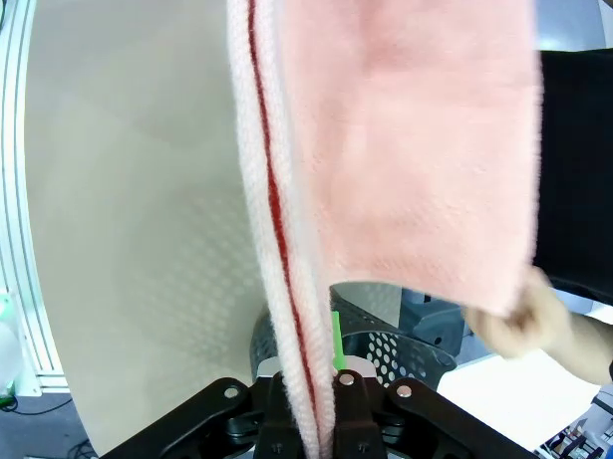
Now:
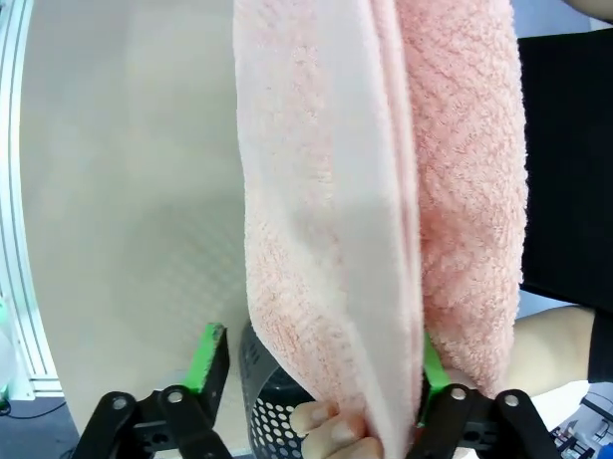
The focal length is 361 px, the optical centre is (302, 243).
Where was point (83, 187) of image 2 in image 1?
[89, 180]
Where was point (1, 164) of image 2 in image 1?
[7, 158]
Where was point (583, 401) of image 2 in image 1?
[594, 400]
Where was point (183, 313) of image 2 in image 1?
[193, 309]
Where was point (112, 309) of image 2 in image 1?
[119, 304]
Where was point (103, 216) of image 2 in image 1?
[110, 209]
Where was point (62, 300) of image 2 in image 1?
[68, 295]
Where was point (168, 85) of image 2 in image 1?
[177, 74]
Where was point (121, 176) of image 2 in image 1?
[128, 168]
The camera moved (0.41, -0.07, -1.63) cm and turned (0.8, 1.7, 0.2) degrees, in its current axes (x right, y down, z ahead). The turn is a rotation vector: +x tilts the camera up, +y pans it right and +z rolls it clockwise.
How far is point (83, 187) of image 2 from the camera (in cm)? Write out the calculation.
Match in image 1: (89, 180)
Lens distortion: too large to triangulate
Depth ≈ 44.1 cm
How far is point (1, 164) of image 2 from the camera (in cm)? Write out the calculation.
Match in image 1: (7, 158)
Lens distortion: too large to triangulate
Depth ≈ 49.2 cm
